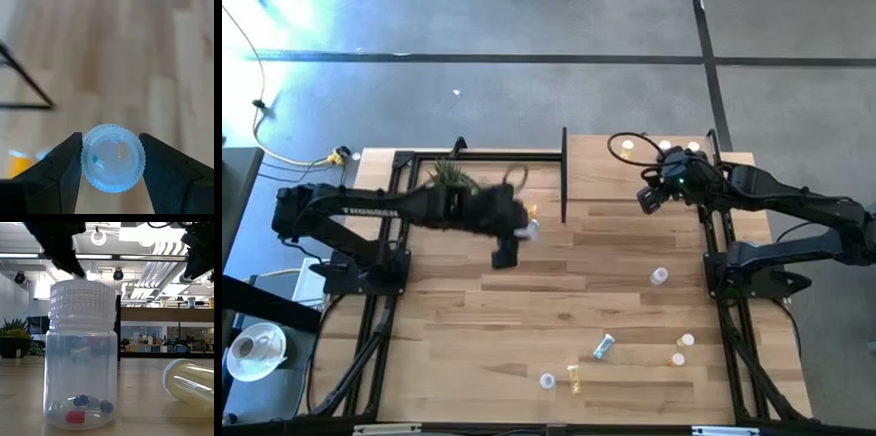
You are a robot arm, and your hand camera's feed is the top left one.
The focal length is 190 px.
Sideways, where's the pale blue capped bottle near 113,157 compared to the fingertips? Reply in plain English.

The lateral move that lines the hand up with the pale blue capped bottle near 113,157 is 2 millimetres left.

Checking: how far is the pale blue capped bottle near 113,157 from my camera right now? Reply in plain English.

The distance between the lens and the pale blue capped bottle near 113,157 is 93 millimetres.

